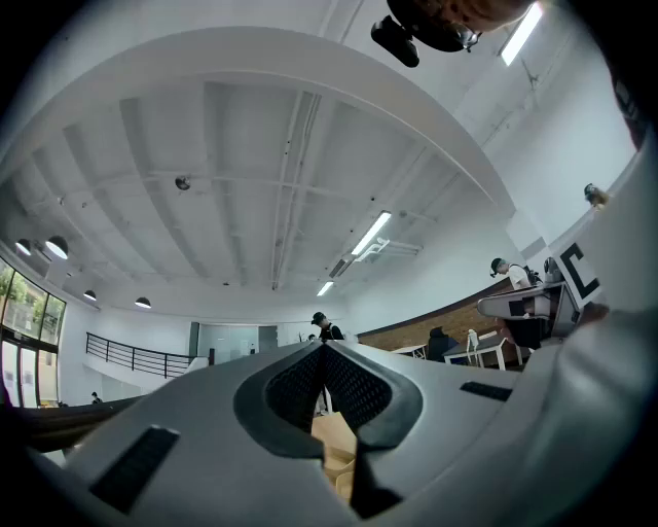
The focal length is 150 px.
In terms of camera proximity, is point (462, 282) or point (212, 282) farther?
point (212, 282)

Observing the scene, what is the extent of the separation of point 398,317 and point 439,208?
2.711m

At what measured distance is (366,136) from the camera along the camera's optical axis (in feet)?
5.421

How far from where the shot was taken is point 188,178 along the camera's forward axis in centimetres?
127.6

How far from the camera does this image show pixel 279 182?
1645 mm

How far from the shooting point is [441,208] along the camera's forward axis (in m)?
2.510

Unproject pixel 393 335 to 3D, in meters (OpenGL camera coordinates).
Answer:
(1.893, -1.919, -3.774)

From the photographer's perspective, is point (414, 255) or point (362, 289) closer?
point (414, 255)

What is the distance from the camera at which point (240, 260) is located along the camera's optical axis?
3.934 metres

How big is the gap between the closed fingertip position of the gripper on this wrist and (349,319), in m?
6.185

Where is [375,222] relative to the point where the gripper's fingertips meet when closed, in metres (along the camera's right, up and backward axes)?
(0.819, 0.711, -2.218)

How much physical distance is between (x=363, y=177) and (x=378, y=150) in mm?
472

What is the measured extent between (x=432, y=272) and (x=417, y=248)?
587mm

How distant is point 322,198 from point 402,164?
1.384 meters

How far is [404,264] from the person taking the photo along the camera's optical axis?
3500mm

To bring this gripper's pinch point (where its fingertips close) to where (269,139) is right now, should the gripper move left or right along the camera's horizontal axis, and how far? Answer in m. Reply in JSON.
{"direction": "left", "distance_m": 0.696}

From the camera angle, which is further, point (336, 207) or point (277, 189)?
point (336, 207)

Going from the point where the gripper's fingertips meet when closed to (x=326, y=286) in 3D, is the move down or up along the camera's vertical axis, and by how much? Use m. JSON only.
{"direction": "down", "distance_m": 0.585}

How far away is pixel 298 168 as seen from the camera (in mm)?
1850

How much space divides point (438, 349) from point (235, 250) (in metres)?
4.630

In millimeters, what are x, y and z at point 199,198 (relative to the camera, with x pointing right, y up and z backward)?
(-2130, 1146, -2133)

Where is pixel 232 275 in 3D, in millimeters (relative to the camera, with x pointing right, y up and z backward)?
(-2864, -347, -4491)

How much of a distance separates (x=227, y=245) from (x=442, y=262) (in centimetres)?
446.6

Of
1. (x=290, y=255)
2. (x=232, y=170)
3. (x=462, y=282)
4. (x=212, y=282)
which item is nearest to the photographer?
(x=232, y=170)

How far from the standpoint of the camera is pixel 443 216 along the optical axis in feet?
8.304

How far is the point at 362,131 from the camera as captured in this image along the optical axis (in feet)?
5.227

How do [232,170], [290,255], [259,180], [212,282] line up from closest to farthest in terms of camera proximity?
[259,180] → [232,170] → [290,255] → [212,282]
